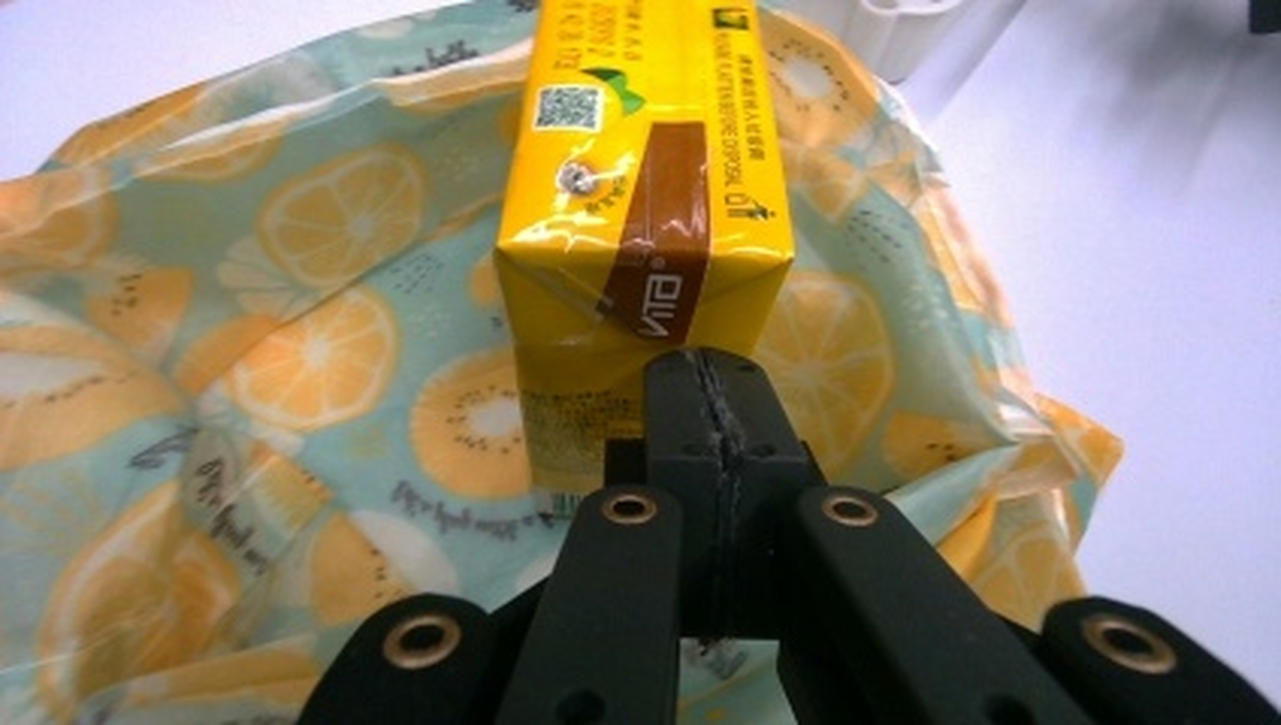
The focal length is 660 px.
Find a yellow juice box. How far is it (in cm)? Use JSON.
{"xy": [642, 258], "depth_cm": 9.7}
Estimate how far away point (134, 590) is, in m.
0.110
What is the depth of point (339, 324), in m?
0.195
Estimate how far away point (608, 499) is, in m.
0.073
